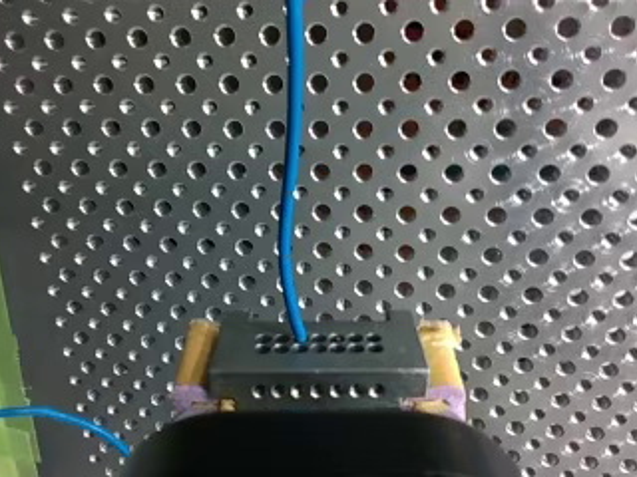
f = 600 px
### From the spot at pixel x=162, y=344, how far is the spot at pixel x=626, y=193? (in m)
It's about 0.244 m.

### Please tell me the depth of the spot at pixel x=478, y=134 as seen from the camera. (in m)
Maybe 0.261 m.

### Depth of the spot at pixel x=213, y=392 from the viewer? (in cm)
Roughly 12.3 cm.

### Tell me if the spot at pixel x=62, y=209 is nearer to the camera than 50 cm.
Yes.

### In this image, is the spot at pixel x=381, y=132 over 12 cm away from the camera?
Yes.

